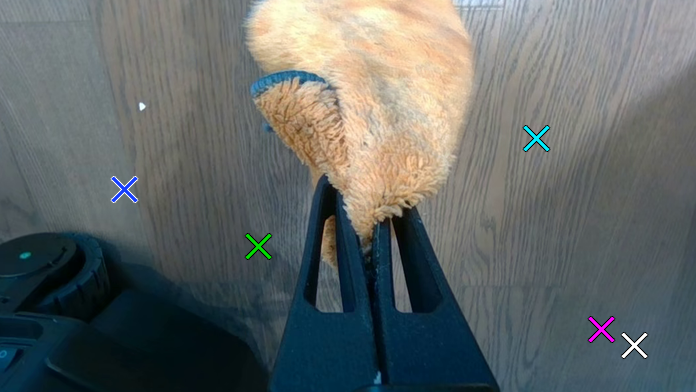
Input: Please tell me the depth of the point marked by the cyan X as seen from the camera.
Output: 446 millimeters.
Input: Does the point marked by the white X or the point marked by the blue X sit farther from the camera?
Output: The point marked by the white X.
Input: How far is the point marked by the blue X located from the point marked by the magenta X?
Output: 613 millimeters.
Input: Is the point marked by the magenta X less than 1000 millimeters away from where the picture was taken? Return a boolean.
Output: True
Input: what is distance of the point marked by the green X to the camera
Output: 503 millimeters.
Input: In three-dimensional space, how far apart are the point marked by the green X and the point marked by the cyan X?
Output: 328 millimeters.
